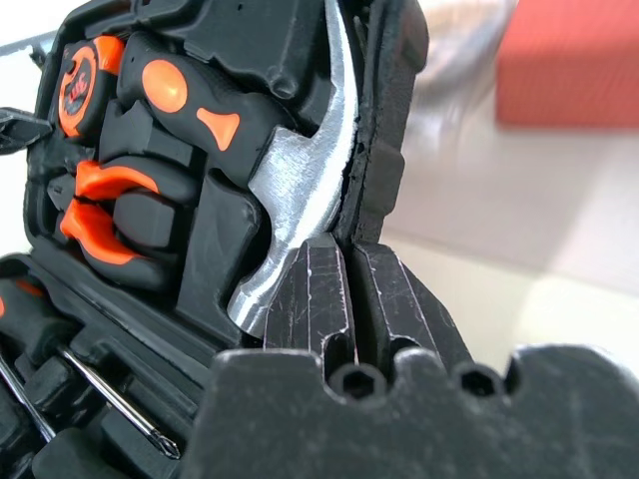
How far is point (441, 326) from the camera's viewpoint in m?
0.067

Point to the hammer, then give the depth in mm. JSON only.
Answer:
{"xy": [291, 170], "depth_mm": 112}

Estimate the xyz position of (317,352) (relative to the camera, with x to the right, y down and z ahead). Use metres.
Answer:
(0.000, 0.017, 0.060)

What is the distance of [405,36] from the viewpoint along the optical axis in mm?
100

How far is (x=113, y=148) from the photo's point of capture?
186 mm

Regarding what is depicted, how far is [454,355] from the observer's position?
61 millimetres

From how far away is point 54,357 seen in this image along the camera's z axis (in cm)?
16.1

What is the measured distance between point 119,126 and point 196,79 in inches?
2.59

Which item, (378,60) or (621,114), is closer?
(378,60)

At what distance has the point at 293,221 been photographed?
110 millimetres

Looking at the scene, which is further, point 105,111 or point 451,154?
point 451,154

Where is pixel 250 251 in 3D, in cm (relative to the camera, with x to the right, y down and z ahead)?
(-2.0, 0.4, 12.2)

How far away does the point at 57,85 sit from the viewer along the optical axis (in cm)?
23.2

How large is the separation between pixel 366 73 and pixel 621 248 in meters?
0.143

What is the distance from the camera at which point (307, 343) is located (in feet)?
0.204

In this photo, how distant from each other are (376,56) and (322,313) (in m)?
0.069

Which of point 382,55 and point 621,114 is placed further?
point 621,114
